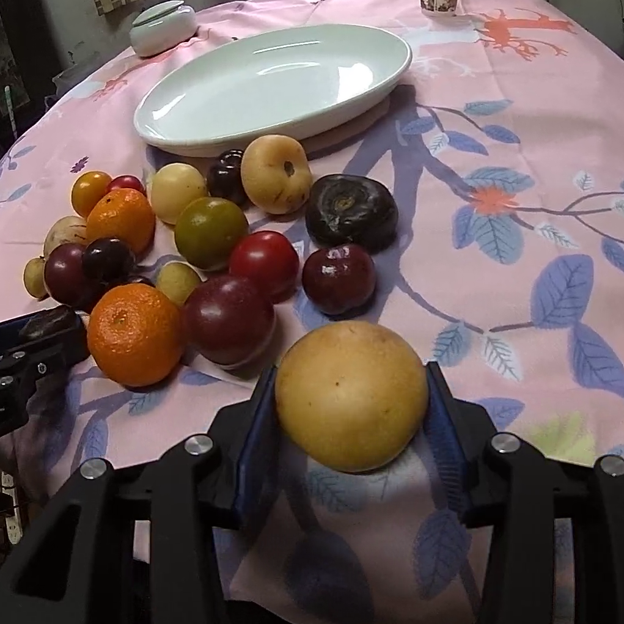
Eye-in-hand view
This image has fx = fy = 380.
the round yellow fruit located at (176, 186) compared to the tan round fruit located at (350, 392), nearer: the tan round fruit
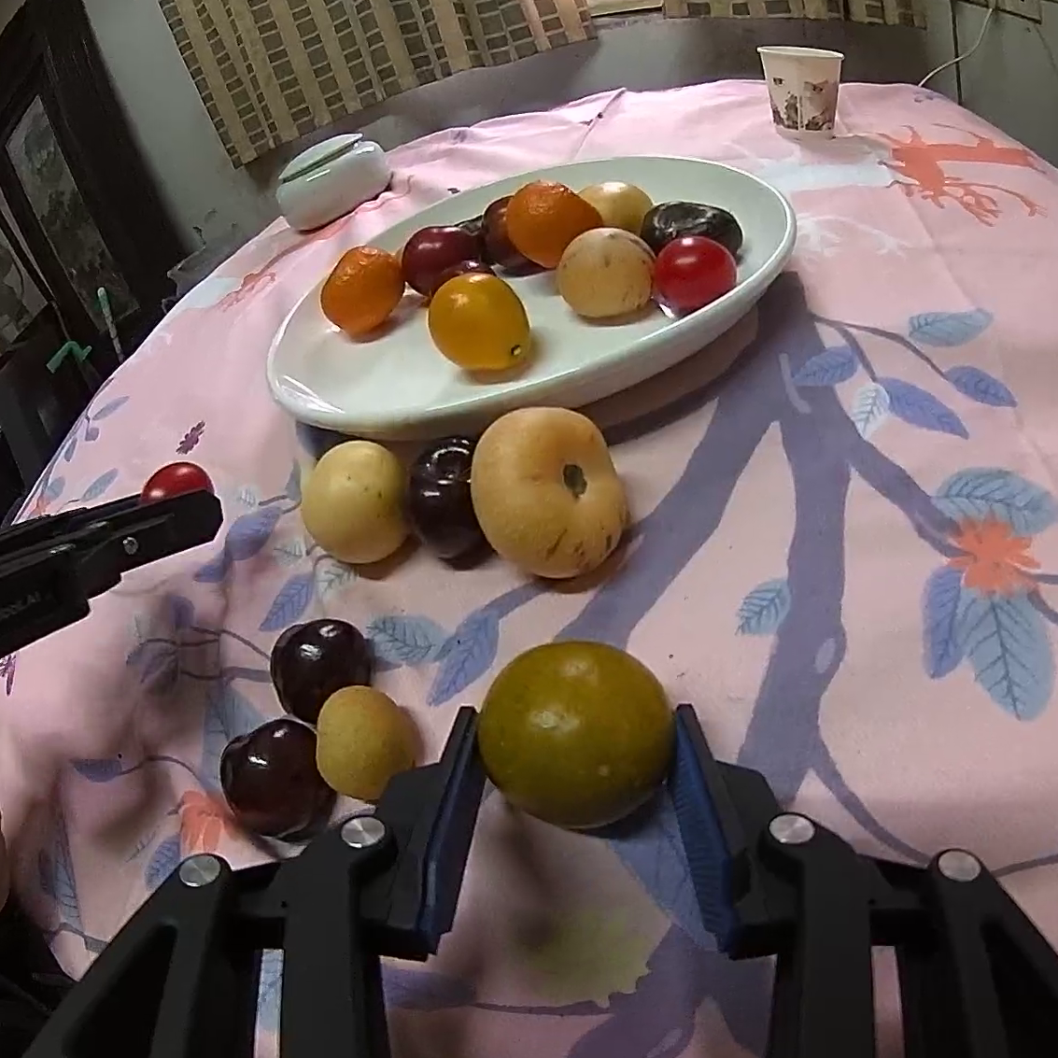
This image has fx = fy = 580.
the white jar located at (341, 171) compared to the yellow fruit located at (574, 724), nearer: the yellow fruit
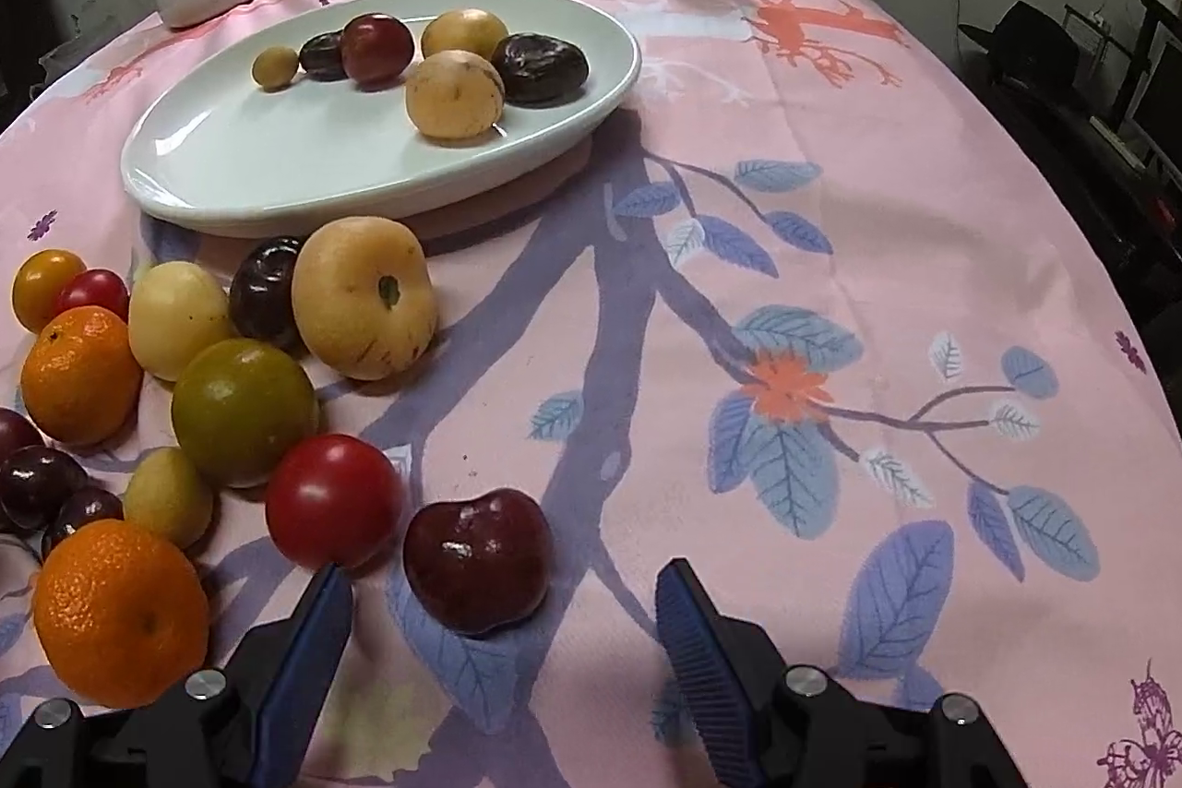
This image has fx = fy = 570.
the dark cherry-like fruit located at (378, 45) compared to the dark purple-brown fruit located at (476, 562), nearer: the dark purple-brown fruit
